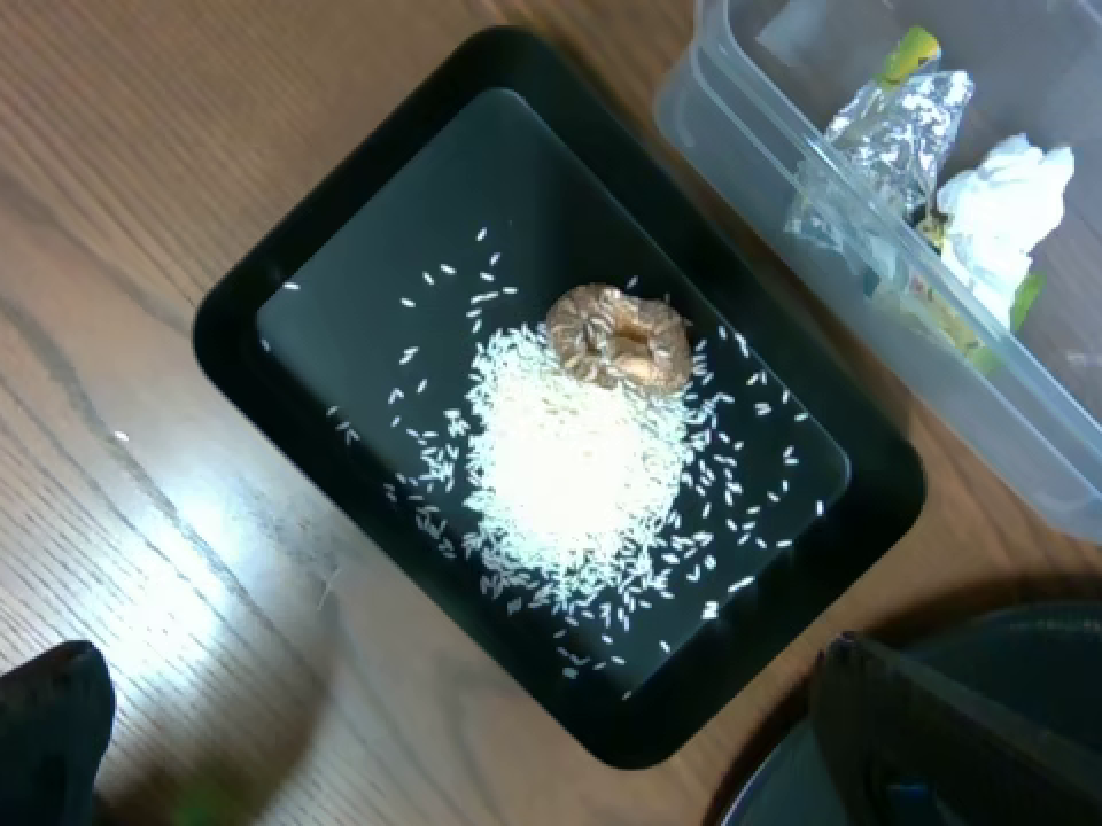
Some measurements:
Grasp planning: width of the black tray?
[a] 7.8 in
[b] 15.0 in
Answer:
a
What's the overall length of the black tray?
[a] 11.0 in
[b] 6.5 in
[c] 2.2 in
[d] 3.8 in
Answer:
a
